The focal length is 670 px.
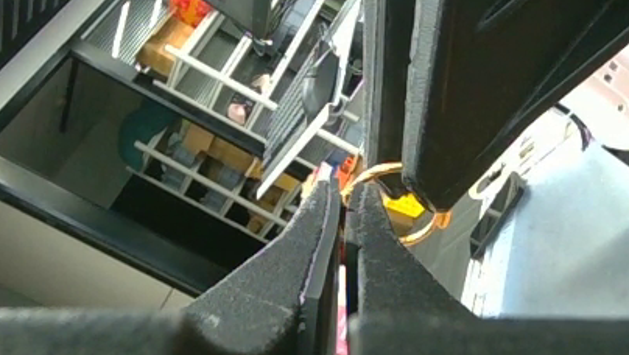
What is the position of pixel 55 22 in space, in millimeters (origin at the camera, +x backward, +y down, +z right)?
(-4556, -1044, -1724)

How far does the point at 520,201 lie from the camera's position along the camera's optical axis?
104.9cm

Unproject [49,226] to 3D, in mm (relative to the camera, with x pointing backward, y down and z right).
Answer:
(-4432, 295, -1657)

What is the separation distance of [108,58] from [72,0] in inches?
18.84

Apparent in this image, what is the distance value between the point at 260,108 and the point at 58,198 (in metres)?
1.46

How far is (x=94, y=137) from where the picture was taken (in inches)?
188.59

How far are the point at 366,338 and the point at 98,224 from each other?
4.67 metres

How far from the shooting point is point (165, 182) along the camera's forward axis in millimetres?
4947

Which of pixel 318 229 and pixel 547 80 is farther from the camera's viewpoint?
pixel 547 80

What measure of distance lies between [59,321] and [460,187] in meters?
0.11

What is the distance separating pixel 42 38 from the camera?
177.23 inches

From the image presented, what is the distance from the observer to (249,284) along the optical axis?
0.293ft

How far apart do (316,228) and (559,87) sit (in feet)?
0.22

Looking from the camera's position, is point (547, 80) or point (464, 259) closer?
point (547, 80)

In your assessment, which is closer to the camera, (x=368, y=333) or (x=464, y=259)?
(x=368, y=333)

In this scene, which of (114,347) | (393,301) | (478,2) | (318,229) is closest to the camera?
(114,347)

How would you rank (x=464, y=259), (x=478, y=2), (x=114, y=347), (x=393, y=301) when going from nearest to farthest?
1. (x=114, y=347)
2. (x=393, y=301)
3. (x=478, y=2)
4. (x=464, y=259)

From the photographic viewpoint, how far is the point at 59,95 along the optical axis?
474.9 cm

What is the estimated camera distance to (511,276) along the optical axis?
3.150ft

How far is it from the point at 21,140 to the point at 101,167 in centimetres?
54.4

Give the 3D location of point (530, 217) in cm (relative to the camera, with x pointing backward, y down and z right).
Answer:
(-98.9, 5.9, 32.4)

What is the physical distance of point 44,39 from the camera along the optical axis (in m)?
4.50

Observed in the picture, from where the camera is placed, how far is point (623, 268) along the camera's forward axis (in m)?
0.71
